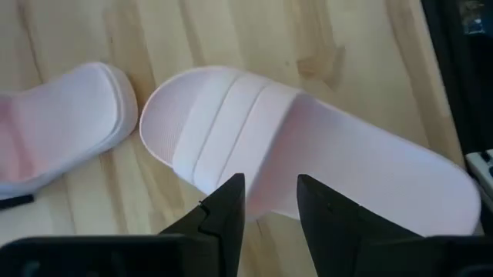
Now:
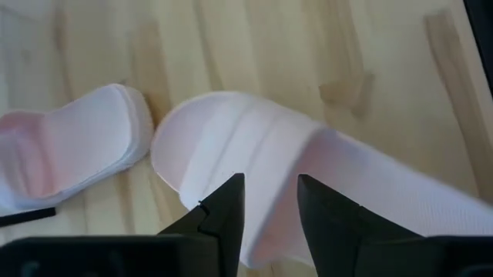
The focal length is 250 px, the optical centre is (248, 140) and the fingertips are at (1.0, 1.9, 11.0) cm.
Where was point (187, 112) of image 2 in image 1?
[174, 87]
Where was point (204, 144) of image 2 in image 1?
[195, 114]
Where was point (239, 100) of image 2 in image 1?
[227, 71]
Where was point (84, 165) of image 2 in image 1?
[65, 148]
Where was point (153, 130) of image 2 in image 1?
[139, 107]
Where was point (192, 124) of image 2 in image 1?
[180, 98]
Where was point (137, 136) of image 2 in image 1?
[122, 114]
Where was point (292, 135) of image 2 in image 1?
[276, 103]
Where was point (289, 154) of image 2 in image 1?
[274, 120]
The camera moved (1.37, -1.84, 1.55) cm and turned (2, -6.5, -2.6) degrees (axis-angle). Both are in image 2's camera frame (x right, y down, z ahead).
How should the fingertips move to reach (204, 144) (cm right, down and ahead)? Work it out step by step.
In image 1: (195, 114)
Lens distortion: small
Corrected for the turn = (195, 114) rotated by (-2, 6.5, 2.6) degrees = (225, 121)
Disparity in y = 121 - 144 = -23 px
Pixels from centre = 121 - 140 = -19 px
Depth = (focal length * move down - pixels from centre * move ahead) / disparity = (250 * (-1.84) - (-19) * 1.55) / (-23) = (-460 - (-29.45)) / (-23) = -430.55 / (-23) = 18.7 cm
Right of the camera = (x - centre x) * depth / focal length = (204 - 248) * 18.7 / 250 = -3.3 cm
Down from the camera = (y - centre y) * depth / focal length = (144 - 140) * 18.7 / 250 = 0.3 cm
Offset = (right, down, depth) - fingertips = (-3.3, 0.3, 18.7) - (1.0, 1.9, 11.0) = (-4.3, -1.6, 7.7) cm
Between the fingers? no
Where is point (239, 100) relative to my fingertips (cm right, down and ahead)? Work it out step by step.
In image 1: (227, 71)
Lens distortion: small
Corrected for the turn = (227, 71) rotated by (-2, 6.5, 2.6) degrees = (258, 80)
Disparity in y = 80 - 100 = -20 px
Pixels from centre = 80 - 140 = -60 px
Depth = (focal length * move down - pixels from centre * move ahead) / disparity = (250 * (-1.84) - (-60) * 1.55) / (-20) = (-460 - (-93)) / (-20) = -367 / (-20) = 18.4 cm
Right of the camera = (x - centre x) * depth / focal length = (239 - 248) * 18.4 / 250 = -0.7 cm
Down from the camera = (y - centre y) * depth / focal length = (100 - 140) * 18.4 / 250 = -2.9 cm
Offset = (right, down, depth) - fingertips = (-0.7, -2.9, 18.4) - (1.0, 1.9, 11.0) = (-1.7, -4.8, 7.4) cm
Between the fingers? no
